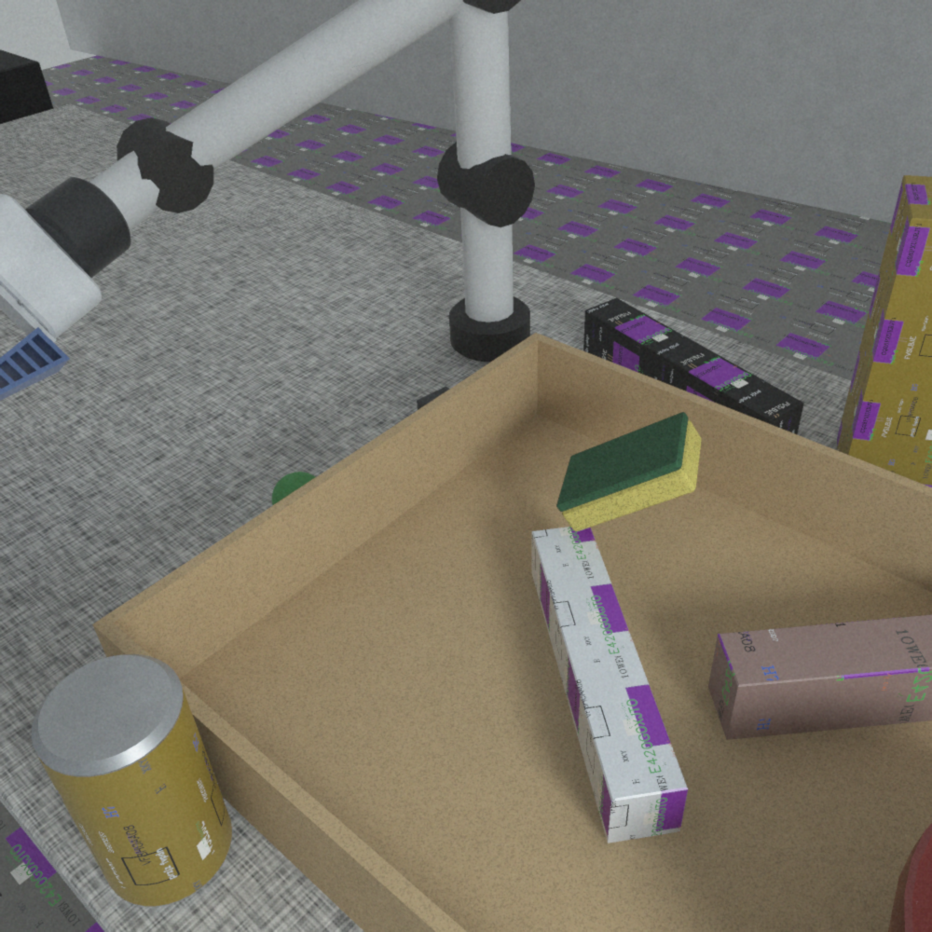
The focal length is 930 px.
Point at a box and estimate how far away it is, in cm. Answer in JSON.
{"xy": [607, 690], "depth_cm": 51.0}
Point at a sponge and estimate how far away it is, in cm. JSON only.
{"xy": [631, 472], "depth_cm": 57.7}
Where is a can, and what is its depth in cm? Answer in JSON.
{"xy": [135, 777], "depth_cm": 40.6}
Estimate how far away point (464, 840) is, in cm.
48.8
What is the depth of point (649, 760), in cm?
47.5
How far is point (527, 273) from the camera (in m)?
0.99
